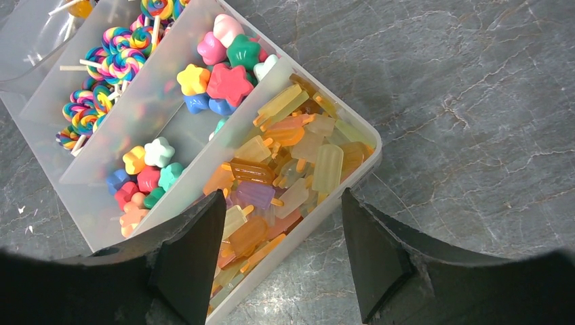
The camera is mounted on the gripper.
one of the candies how wide
[inches]
0.7 inches
So how far away from us is the stars in this picture?
1. 15.2 inches
2. 7.3 inches
2
Between the stars at (229, 81) and the divided box at (135, 101), how far is it?
1. 2.8 inches
2. 5.0 inches
1
